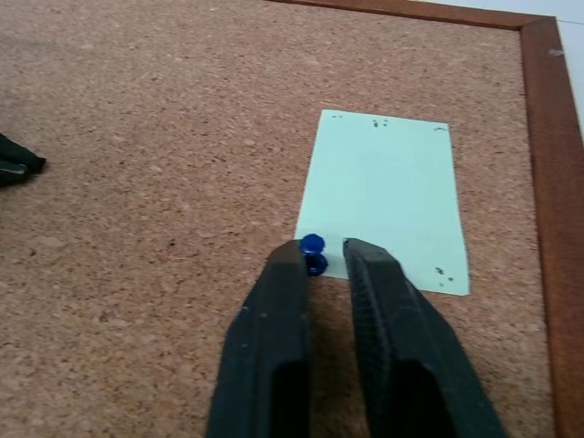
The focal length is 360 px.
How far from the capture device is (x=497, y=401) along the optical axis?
82 mm

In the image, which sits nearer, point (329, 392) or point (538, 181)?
point (329, 392)

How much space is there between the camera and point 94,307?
3.84 inches

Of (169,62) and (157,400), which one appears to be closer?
(157,400)

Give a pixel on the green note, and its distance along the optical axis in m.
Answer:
[387,195], 0.120 m

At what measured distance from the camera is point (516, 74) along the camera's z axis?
0.16 meters

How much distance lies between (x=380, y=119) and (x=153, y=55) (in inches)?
4.71

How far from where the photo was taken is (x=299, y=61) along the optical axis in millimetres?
173

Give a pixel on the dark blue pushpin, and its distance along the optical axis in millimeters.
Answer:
[313, 247], 94 millimeters

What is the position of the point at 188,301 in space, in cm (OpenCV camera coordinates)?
(-2.7, 2.2, 9.8)

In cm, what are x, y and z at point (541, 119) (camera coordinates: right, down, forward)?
(10.1, -4.0, 14.0)

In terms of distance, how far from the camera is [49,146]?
0.14 m

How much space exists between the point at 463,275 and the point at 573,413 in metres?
0.04

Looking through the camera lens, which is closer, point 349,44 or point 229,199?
point 229,199

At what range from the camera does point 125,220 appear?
116 mm

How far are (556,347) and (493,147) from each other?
76 millimetres

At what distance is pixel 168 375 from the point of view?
0.283 feet

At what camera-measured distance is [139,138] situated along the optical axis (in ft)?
0.46

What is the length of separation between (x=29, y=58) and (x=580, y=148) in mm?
251
